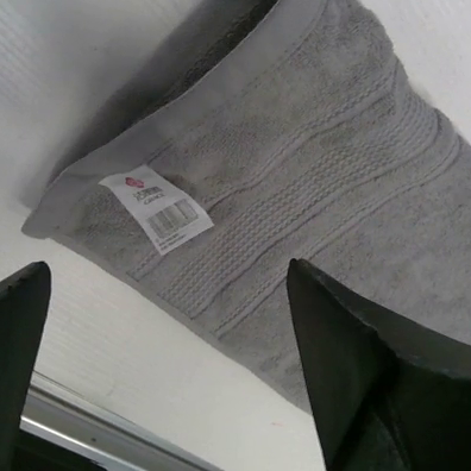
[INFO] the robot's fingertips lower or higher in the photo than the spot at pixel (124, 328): higher
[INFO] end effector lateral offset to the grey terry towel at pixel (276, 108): 4.4 cm to the right
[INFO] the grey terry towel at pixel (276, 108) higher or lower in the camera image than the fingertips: higher
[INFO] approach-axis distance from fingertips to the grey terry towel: 8.1 cm
